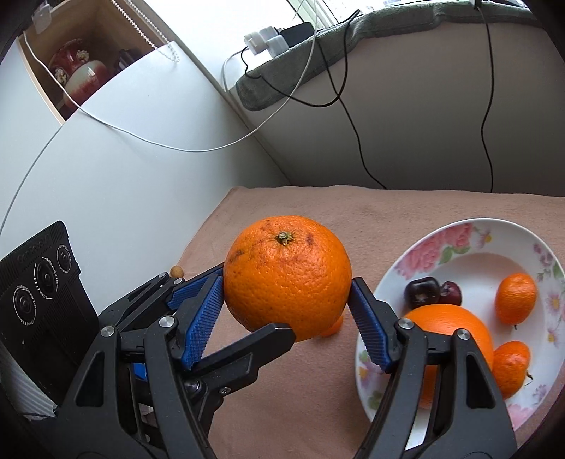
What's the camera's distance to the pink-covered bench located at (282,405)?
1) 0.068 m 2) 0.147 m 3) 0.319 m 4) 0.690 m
2
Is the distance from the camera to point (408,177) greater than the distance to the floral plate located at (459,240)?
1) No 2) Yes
2
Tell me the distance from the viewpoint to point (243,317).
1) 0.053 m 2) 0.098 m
2
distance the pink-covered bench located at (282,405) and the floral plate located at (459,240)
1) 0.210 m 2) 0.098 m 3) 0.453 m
1
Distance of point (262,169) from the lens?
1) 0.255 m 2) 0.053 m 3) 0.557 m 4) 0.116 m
3
